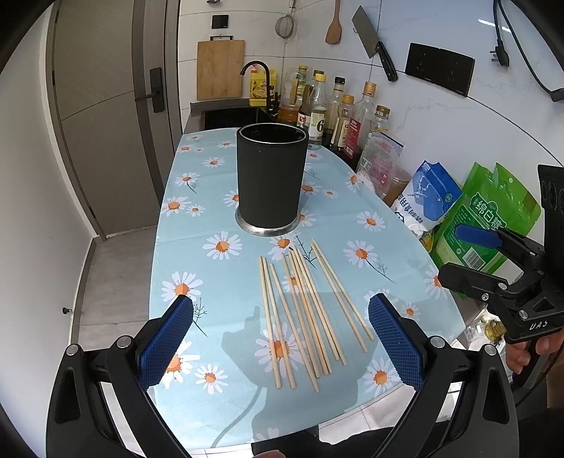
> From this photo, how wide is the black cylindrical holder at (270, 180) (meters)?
0.099m
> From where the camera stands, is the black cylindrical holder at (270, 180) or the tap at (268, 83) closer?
The black cylindrical holder
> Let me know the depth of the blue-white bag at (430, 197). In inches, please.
13.1in
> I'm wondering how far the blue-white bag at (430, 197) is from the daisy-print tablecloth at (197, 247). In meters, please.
0.420m
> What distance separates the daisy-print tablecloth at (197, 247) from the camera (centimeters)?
33.6cm
